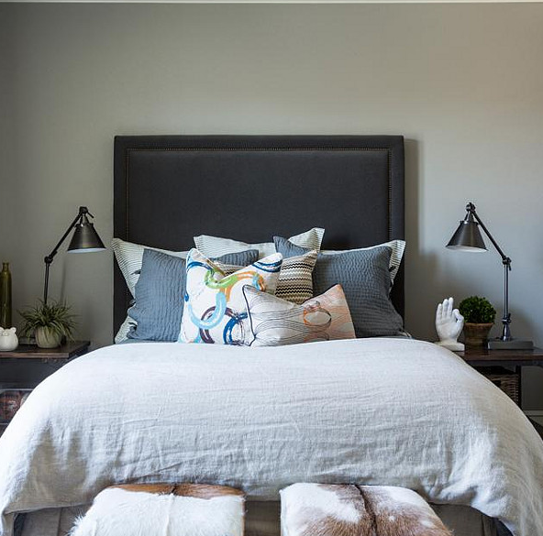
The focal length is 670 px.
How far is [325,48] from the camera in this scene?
3.81 meters

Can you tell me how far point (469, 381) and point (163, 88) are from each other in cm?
254

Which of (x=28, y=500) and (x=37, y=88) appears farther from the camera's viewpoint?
(x=37, y=88)

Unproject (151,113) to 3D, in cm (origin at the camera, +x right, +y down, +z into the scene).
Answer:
(-69, -89, 380)

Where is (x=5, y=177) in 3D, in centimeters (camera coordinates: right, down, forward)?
(-152, -52, 378)

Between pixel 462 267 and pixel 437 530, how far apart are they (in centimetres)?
248

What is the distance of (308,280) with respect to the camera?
10.3ft

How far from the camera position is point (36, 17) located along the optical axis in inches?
149

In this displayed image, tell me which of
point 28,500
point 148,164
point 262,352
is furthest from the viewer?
point 148,164

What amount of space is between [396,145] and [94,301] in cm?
194

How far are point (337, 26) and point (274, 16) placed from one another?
1.20 ft

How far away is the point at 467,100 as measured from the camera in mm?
3834

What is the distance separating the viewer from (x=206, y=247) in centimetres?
355

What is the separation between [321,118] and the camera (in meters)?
3.82

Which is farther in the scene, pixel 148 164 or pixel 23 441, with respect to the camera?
pixel 148 164

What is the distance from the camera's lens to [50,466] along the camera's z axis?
1845 mm

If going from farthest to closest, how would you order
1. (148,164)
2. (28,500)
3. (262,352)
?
1. (148,164)
2. (262,352)
3. (28,500)

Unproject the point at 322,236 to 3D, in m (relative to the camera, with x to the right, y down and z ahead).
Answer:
(0.28, -0.17, 3.63)

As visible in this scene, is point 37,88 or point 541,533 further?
point 37,88

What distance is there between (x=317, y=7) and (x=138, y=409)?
9.04 ft

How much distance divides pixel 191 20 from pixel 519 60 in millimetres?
1891

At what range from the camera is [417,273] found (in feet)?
12.6

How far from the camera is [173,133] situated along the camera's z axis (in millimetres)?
3799
